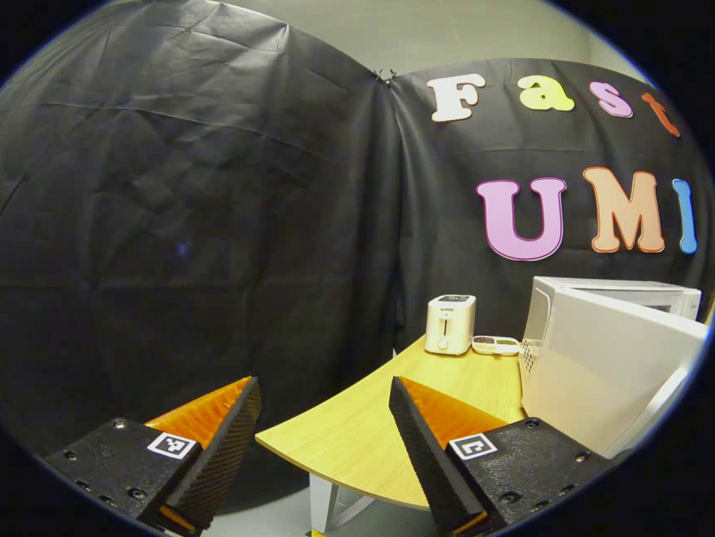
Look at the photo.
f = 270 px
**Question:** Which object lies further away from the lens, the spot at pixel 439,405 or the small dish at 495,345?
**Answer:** The small dish at 495,345

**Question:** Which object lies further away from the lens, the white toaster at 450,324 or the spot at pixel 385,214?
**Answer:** The spot at pixel 385,214

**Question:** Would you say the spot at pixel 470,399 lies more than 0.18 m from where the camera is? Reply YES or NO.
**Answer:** YES

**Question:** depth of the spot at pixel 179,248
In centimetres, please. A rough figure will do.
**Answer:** 41 cm

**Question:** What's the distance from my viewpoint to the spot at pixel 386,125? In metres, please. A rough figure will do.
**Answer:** 0.97 m

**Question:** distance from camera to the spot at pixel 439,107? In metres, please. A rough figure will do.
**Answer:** 0.90 m

